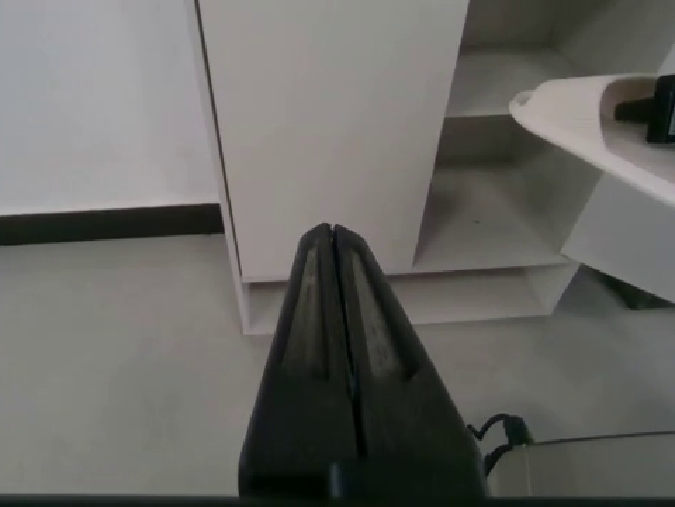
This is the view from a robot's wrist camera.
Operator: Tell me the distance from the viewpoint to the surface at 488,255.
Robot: 641 mm
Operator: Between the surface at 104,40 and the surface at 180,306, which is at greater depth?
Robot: the surface at 180,306
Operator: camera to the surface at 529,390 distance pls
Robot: 635 mm
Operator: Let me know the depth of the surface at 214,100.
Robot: 424 mm
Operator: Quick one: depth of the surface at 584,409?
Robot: 621 mm
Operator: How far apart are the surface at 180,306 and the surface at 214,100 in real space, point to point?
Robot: 364 mm
